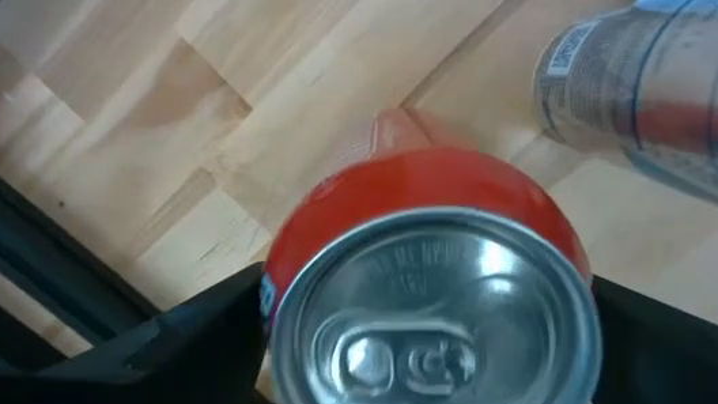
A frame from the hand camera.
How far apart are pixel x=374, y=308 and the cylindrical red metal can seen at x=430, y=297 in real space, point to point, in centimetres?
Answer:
About 1 centimetre
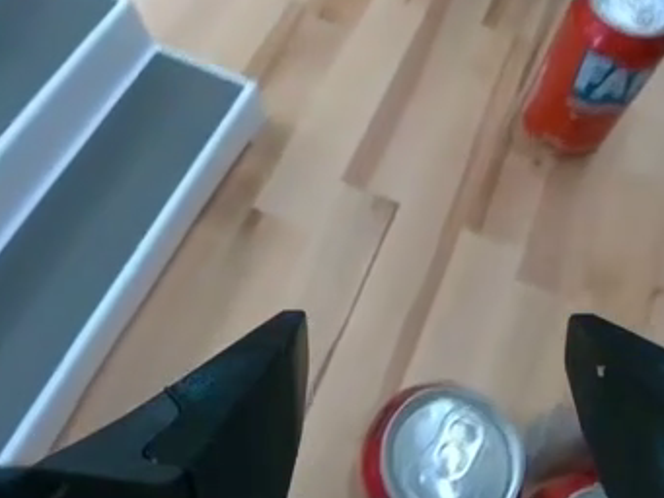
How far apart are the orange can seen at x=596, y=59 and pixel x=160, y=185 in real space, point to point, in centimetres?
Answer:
About 27 centimetres
